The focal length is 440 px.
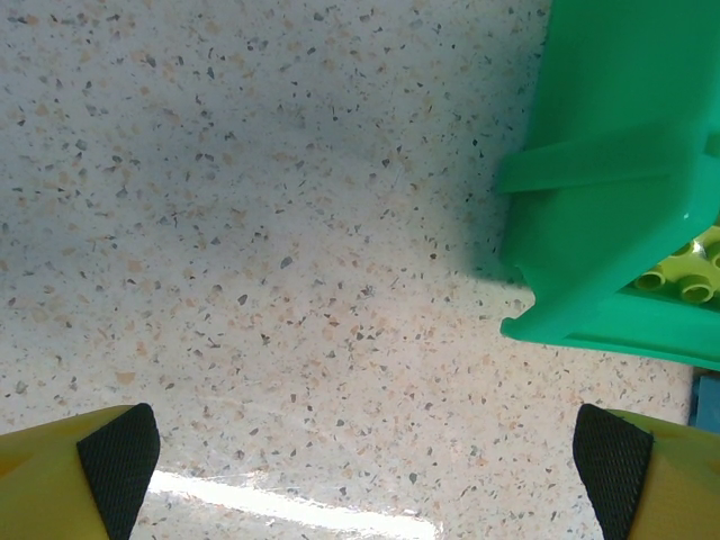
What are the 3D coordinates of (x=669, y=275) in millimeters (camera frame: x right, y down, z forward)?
(107, 2, 149)

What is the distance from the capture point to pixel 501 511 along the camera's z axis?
7.16 inches

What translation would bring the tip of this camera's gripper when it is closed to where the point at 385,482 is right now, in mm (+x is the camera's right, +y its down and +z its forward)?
(8, 46, 72)

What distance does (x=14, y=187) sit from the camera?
0.406ft

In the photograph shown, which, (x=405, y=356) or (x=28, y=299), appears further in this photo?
(x=405, y=356)

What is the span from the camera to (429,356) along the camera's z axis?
0.166m

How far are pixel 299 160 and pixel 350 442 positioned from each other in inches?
4.02

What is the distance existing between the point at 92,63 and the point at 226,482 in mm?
138

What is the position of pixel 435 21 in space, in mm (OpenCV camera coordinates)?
(27, -89, 156)

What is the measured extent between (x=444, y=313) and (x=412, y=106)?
0.252ft

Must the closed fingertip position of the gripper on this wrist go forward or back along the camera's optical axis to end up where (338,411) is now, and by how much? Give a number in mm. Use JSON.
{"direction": "forward", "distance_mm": 64}

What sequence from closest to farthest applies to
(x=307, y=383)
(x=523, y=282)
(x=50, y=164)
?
(x=50, y=164) → (x=307, y=383) → (x=523, y=282)

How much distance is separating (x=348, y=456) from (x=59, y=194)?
0.419 feet

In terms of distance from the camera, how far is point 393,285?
0.160 m

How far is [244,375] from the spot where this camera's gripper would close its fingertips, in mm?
67

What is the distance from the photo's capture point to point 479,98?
0.535 feet

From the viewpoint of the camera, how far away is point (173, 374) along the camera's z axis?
5.52 inches

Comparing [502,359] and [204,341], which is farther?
[502,359]

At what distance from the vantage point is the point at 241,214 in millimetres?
142

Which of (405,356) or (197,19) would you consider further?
(405,356)

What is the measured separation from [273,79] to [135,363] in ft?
0.332

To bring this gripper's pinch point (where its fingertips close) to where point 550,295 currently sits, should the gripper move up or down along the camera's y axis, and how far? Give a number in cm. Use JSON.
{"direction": "up", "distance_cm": 2.7}

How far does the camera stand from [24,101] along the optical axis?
0.123m

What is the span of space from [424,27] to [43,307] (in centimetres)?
15.4

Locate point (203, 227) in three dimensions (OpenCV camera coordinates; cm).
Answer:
(-5.0, -1.3, 13.9)

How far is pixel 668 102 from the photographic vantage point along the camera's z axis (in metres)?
0.105

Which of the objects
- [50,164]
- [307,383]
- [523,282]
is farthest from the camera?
[523,282]
